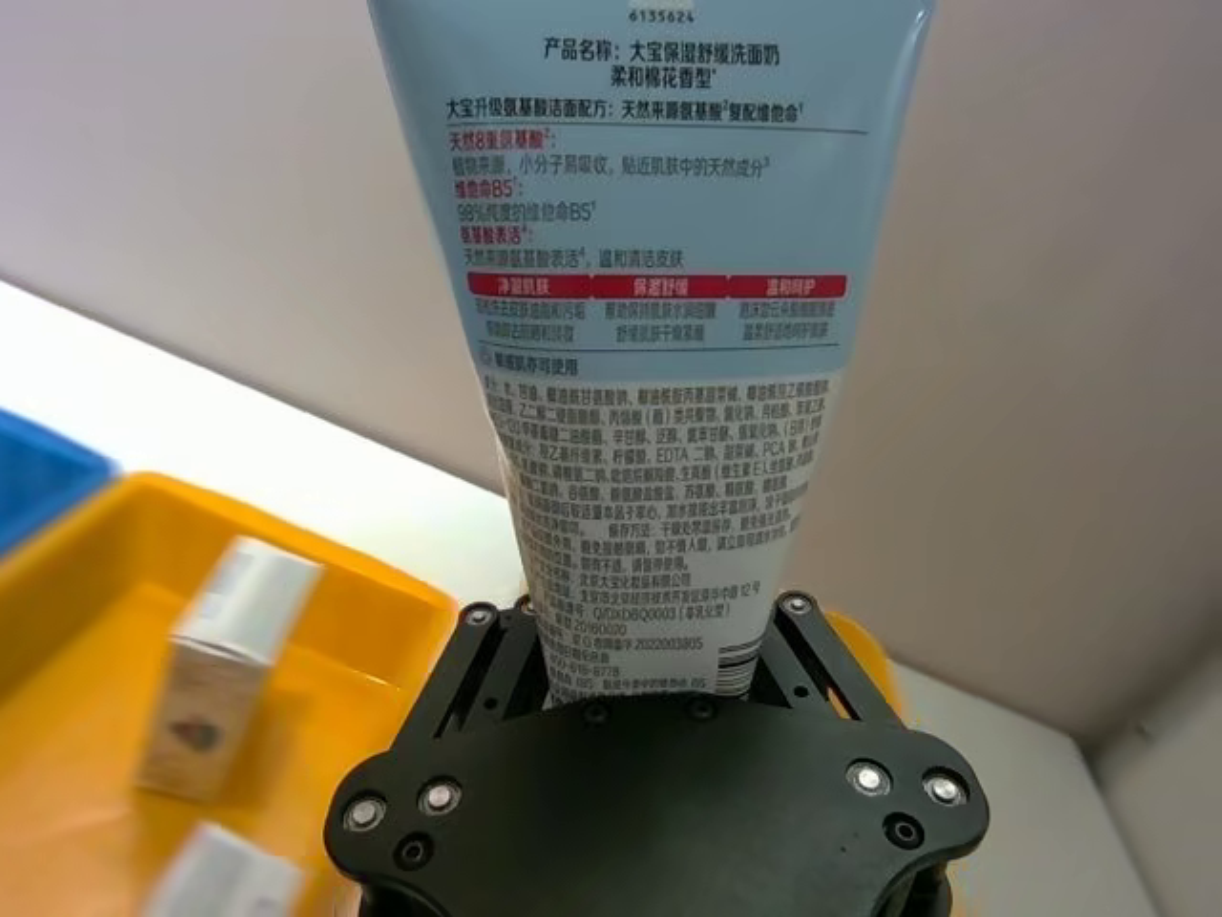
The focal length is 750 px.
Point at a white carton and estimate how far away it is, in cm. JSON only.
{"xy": [226, 640], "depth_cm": 25.5}
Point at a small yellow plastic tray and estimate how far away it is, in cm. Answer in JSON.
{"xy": [96, 591], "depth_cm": 34.2}
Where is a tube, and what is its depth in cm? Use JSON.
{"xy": [655, 176], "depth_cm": 7.9}
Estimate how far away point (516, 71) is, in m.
0.074
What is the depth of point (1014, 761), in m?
0.547
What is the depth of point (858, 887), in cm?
9.5
